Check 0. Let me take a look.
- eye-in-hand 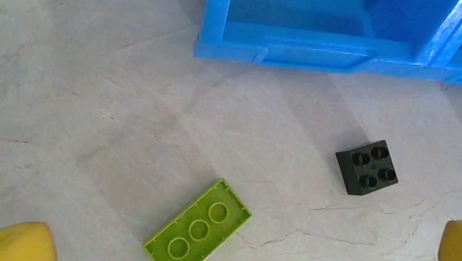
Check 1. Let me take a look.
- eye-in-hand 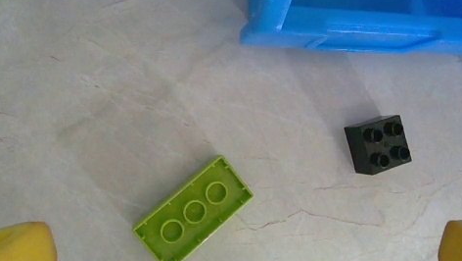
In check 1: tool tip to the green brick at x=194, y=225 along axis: 0.095 m.
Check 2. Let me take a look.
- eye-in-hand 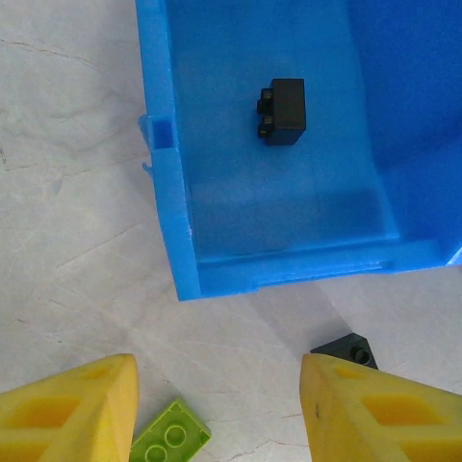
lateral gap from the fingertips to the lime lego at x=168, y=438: Left by 0.029 m.
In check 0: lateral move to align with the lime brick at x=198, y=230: Left by 0.029 m.
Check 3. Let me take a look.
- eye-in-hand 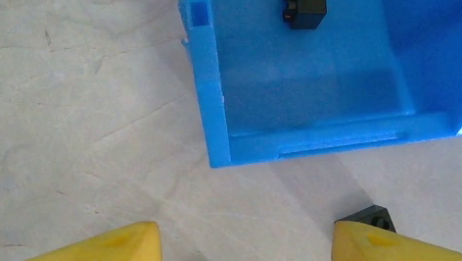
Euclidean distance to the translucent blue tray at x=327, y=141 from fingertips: 0.131 m.
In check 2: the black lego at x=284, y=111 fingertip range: 0.173 m.
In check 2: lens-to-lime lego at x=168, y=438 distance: 0.226 m.
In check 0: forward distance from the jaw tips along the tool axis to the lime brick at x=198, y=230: 0.111 m.
